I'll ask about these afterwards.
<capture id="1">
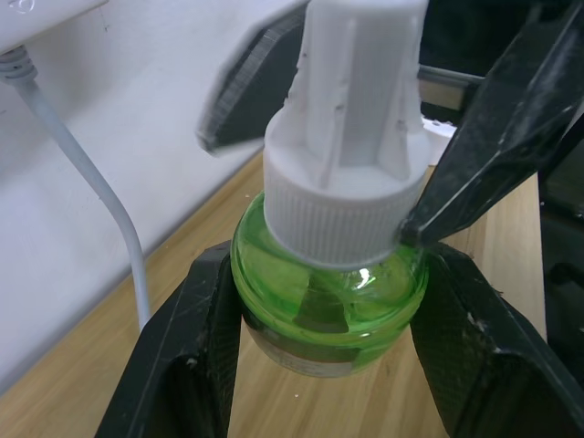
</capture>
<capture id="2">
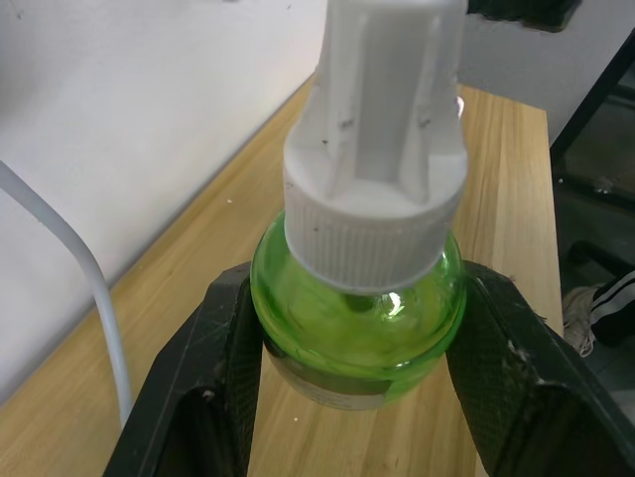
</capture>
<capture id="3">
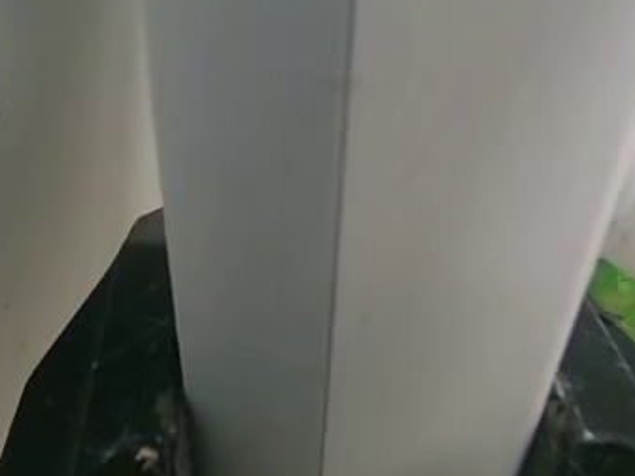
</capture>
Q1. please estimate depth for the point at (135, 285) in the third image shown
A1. 2.8 inches

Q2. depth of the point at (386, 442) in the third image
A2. 2.4 inches

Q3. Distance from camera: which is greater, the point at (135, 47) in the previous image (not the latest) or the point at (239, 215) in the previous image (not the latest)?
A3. the point at (239, 215) in the previous image (not the latest)

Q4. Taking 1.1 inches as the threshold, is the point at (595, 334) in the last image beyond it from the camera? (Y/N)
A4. Y

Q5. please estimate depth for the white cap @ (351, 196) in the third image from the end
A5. 2.1 inches

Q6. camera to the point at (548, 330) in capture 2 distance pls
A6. 2.5 inches

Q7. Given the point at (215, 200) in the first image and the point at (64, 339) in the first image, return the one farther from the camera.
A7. the point at (215, 200) in the first image

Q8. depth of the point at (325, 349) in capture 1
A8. 2.6 inches

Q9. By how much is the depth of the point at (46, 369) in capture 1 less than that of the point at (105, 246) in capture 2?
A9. 1.4 inches

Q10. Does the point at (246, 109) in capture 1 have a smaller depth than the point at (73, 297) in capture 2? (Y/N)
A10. Y

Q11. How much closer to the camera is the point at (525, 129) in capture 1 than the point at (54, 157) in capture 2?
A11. 5.3 inches

